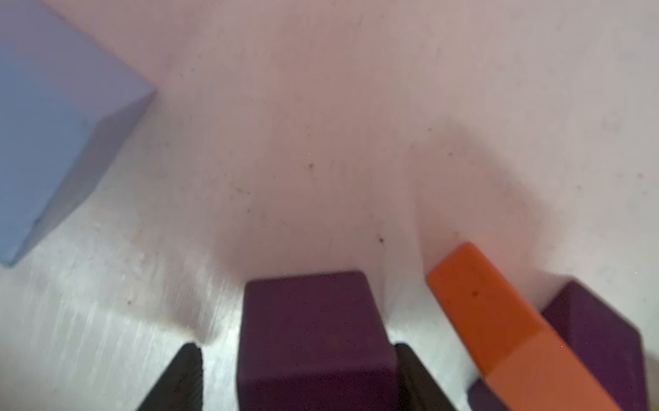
### Check whether the distance from the camera to the purple cube at pixel [314, 387] is below 20 centimeters. Return a boolean.
true

### What distance separates pixel [38, 297] from the camera?
I'd estimate 9.7 centimeters.

### please estimate depth for the orange block at pixel [523, 348]
Its depth is about 8.3 centimeters.

### Pixel [585, 322] — depth?
It's 11.1 centimeters away.

